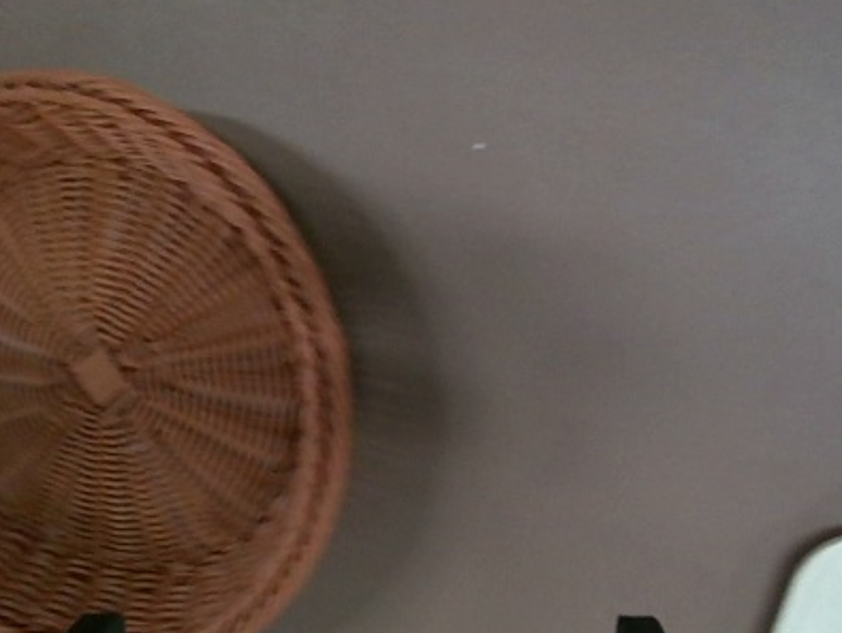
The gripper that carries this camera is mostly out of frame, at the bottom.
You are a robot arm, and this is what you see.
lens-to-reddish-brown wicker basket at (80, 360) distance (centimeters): 43.2
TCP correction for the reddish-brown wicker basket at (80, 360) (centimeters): left 17.4 and up 0.7
